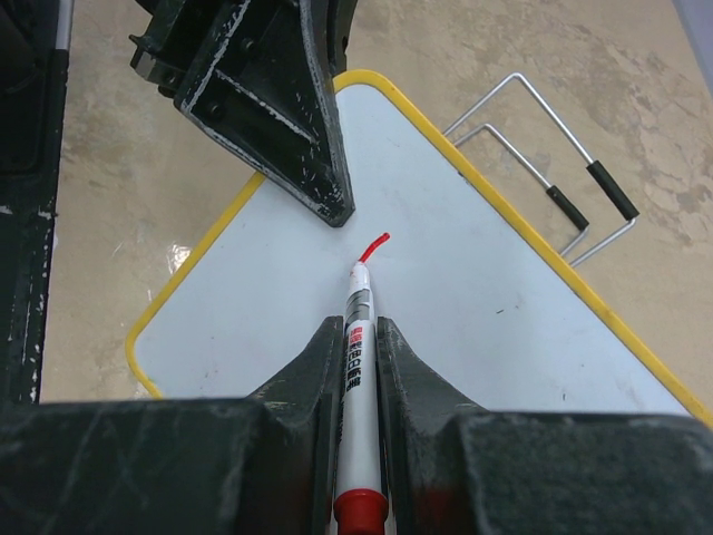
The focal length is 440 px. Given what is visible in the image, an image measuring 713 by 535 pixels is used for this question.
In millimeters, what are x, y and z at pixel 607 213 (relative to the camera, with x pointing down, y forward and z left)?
(-62, 444, -247)

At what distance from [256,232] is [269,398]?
5.58 inches

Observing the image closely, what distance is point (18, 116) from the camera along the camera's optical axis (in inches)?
14.63

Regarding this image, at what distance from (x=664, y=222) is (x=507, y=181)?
17.5cm

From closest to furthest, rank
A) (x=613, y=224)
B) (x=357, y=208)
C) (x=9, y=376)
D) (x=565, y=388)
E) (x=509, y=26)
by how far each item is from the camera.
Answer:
(x=565, y=388), (x=357, y=208), (x=9, y=376), (x=613, y=224), (x=509, y=26)

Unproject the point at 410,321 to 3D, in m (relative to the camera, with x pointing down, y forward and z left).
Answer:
(0.020, 0.185, -0.019)

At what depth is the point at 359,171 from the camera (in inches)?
7.46

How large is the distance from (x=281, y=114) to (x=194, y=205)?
23.3 centimetres

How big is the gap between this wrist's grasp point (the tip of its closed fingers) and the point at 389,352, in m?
0.041

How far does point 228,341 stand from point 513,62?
1.460 feet

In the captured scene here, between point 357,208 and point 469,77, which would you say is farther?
point 469,77

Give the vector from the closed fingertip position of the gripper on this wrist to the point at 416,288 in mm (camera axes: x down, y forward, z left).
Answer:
(-12, 36, -23)

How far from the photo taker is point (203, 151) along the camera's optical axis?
15.72 inches

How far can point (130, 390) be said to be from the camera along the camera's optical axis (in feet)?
1.088

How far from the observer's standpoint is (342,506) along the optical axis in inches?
3.08

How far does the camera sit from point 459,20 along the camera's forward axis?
1.615ft

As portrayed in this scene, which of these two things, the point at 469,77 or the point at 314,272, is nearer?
the point at 314,272

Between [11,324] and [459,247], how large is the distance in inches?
13.62

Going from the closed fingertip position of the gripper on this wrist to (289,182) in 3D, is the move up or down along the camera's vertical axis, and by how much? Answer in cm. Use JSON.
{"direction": "up", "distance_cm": 5.7}

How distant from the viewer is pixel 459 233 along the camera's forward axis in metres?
0.180

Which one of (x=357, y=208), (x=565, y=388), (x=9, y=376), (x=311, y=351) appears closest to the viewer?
(x=311, y=351)

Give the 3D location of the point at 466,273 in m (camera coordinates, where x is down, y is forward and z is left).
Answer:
(0.000, 0.179, -0.041)

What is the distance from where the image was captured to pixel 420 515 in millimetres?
55

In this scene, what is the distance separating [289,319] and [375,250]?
0.054 m

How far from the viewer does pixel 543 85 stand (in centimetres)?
48.2

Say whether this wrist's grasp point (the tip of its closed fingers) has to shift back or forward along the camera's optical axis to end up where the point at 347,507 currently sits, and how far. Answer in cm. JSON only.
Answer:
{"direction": "back", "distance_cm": 7.2}

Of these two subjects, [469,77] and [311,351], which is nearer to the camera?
[311,351]
